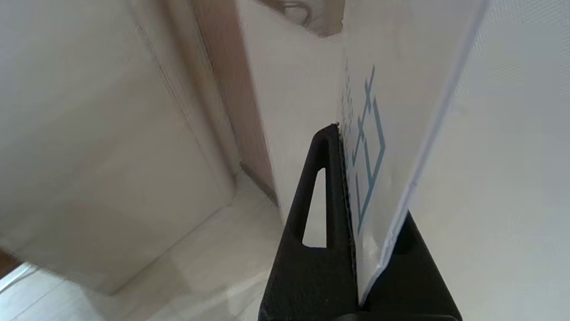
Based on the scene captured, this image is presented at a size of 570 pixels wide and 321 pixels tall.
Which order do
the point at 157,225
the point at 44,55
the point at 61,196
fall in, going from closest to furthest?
the point at 44,55
the point at 61,196
the point at 157,225

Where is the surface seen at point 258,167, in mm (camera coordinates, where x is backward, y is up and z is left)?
(-1078, -21, 77)

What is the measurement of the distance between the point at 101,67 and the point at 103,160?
195 millimetres

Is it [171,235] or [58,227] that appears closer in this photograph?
[58,227]

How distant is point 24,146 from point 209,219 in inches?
24.61

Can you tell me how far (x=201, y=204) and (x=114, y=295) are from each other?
348 millimetres

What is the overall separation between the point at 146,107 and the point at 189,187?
32.6 cm

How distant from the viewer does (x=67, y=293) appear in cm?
106.3

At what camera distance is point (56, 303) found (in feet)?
3.45

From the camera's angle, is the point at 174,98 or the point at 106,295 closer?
the point at 174,98

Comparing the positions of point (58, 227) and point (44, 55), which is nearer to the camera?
point (44, 55)

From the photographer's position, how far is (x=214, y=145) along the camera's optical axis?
37.39 inches

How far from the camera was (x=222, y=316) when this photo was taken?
98.4 cm

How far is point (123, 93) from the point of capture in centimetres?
62.4

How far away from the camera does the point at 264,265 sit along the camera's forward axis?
1.05 meters

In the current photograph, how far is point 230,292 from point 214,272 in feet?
0.25

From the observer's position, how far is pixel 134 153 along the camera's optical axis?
73.3cm

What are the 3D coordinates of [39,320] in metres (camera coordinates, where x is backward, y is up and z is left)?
(-1.031, -0.438, 0.676)

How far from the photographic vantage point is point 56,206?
0.68 m

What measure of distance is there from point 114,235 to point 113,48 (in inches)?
18.93

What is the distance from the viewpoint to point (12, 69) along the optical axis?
48.5cm

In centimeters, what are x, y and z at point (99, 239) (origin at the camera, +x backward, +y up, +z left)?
(-83.9, -17.6, 41.6)

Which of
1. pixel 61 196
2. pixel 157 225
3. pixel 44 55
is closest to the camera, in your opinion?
pixel 44 55
